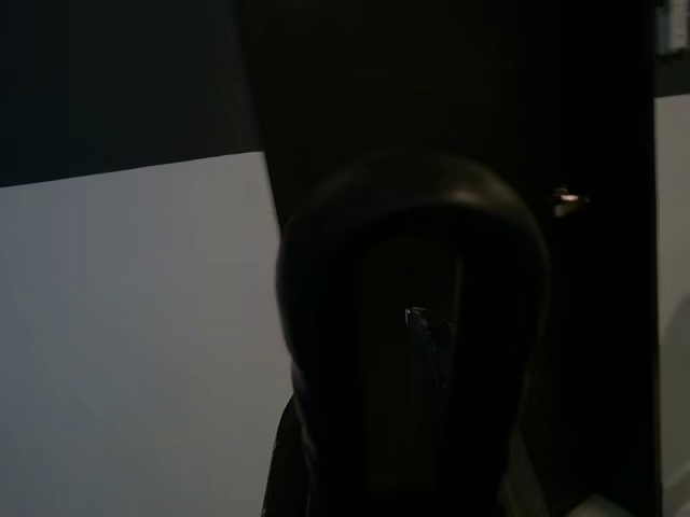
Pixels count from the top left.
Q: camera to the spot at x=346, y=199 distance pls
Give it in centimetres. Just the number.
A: 8.1
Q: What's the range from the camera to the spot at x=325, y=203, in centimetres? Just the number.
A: 8.0
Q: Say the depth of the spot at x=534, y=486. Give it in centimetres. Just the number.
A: 7.0
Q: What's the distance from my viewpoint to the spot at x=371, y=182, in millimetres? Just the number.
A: 98
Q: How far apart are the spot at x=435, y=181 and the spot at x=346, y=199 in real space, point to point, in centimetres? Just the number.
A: 3.5
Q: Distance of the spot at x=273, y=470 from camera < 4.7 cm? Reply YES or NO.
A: NO
